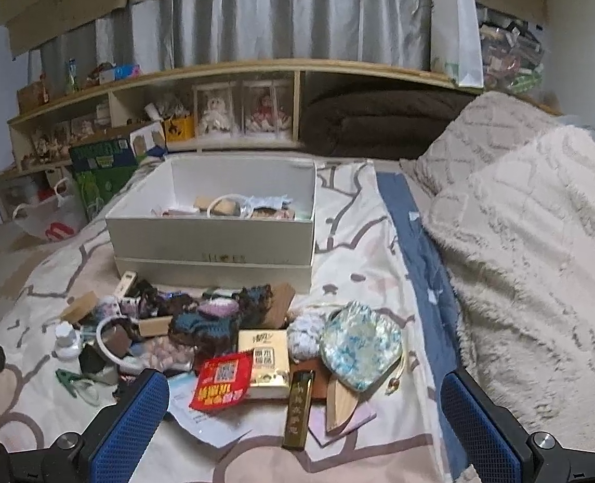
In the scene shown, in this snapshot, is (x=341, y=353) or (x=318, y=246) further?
(x=318, y=246)

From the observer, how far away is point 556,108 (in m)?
0.77

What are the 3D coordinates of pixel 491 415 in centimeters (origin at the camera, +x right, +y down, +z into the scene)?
(5.5, 4.7, 6.8)

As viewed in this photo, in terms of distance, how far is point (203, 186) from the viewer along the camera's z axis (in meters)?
0.65

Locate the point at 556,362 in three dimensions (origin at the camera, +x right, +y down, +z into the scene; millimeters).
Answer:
(215, 93, 186)

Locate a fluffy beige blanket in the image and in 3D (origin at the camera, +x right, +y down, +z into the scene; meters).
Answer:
(564, 255), at (0.332, 0.006, 0.298)

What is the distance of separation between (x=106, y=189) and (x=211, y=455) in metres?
0.94

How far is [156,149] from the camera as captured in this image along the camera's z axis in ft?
3.14

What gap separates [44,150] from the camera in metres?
1.12

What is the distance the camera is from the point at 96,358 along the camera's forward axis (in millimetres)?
291

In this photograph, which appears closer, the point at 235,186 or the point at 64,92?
the point at 235,186

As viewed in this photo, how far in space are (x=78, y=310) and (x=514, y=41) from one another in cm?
126.3

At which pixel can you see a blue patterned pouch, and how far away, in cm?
(359, 351), 31.1 cm

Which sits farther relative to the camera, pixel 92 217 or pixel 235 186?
pixel 92 217

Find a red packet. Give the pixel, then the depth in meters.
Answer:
(224, 382), 0.279 meters

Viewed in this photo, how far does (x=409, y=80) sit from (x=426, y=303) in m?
0.76

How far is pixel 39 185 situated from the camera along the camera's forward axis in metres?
1.18

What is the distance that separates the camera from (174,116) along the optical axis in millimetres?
1091

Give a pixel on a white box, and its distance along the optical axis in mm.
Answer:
[211,234], 411 mm

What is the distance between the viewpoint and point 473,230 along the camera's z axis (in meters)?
0.45

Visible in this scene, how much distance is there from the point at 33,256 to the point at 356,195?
116.3 cm
